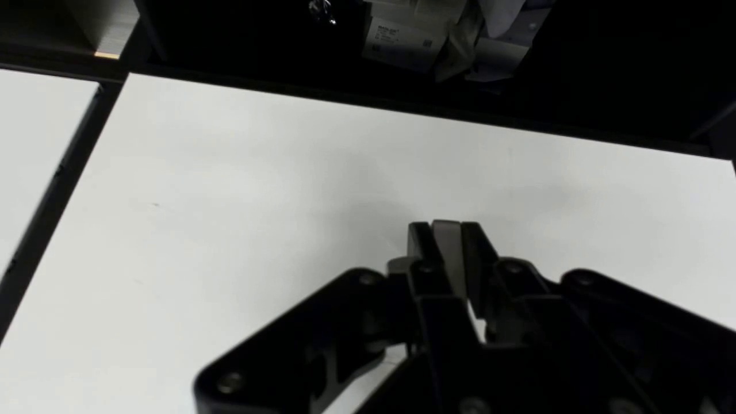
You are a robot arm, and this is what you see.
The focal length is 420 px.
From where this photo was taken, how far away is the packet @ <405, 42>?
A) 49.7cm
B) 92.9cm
A
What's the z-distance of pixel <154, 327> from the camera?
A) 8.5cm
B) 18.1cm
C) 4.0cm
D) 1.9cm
B
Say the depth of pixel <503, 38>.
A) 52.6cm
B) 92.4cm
A
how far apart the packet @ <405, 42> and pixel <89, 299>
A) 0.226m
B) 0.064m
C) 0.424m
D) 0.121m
C
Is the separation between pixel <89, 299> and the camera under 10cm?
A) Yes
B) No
B
